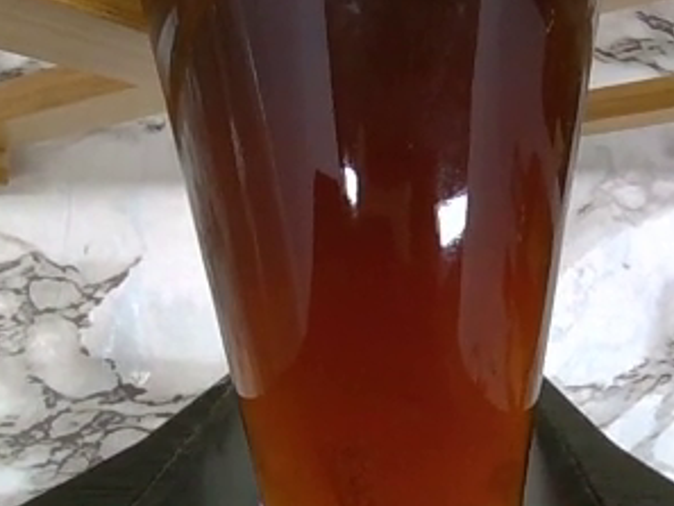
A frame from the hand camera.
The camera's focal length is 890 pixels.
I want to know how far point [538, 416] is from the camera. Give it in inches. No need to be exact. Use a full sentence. Measured from the camera, point [538, 416] is 5 in away.
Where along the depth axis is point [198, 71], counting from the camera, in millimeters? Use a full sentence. The estimated depth of point [198, 71] from the camera is 93 mm.
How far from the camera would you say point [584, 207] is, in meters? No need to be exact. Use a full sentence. The range from the camera to point [584, 207] is 0.27 m.
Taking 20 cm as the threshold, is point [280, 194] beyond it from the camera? No.
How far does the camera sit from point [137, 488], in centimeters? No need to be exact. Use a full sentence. The z-distance from the camera to point [137, 488] is 10 cm.
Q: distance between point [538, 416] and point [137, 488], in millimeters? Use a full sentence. A string stretched from point [538, 416] to point [137, 488] would measure 52 mm.
